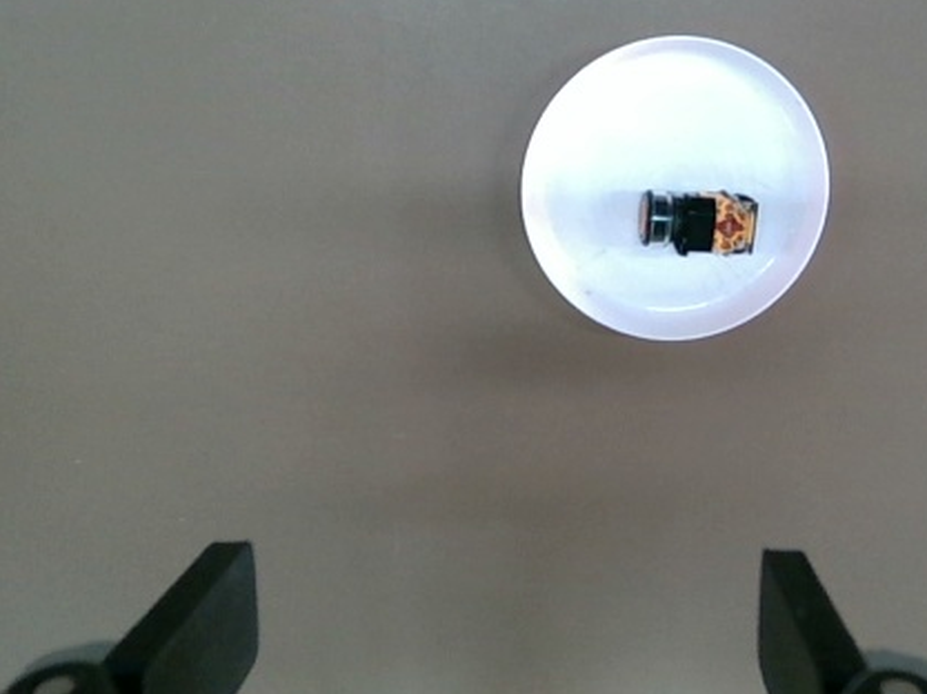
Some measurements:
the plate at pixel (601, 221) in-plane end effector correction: Right: 0.032 m, up: 0.038 m
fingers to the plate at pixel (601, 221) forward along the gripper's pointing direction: 0.381 m
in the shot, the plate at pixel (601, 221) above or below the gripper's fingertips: Above
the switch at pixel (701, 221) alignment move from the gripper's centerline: Right: 0.090 m, up: 0.040 m
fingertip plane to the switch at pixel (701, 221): 0.354 m
